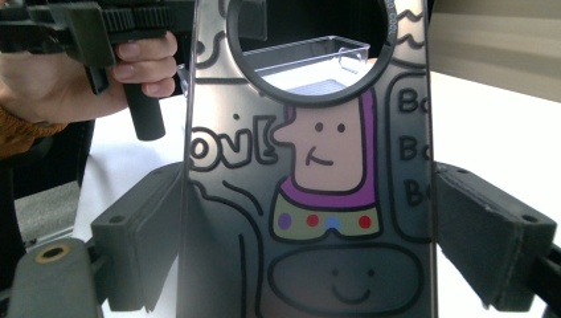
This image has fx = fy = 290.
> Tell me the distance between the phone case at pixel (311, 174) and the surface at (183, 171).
3.7 cm
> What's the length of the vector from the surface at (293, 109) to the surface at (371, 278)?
5.1 cm
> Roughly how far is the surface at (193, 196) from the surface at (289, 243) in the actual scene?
3.0 cm
